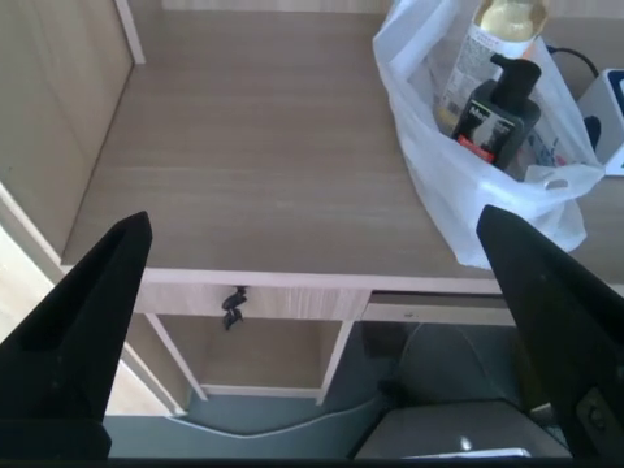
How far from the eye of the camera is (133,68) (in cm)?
58.2

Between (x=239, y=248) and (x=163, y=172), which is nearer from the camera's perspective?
(x=239, y=248)

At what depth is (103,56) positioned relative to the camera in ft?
1.618

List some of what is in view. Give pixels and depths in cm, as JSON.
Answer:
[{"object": "bag", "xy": [466, 196], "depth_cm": 37.7}]

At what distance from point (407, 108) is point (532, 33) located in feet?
0.492

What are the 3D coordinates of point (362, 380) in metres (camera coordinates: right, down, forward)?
(0.119, 0.361, 1.071)

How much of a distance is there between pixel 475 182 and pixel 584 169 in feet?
0.347

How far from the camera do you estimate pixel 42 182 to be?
14.61 inches

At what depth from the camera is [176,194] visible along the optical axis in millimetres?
462

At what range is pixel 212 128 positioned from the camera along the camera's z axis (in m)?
0.526

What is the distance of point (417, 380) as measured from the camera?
3.555 ft

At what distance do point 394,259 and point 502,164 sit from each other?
0.158 m

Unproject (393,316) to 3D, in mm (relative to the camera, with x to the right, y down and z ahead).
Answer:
(99, 104, 552)

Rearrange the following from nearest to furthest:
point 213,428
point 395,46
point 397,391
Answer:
point 395,46 < point 213,428 < point 397,391

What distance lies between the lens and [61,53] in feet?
1.307

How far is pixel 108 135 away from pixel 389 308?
1.309 ft

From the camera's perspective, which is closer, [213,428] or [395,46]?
[395,46]

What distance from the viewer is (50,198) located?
1.260 ft
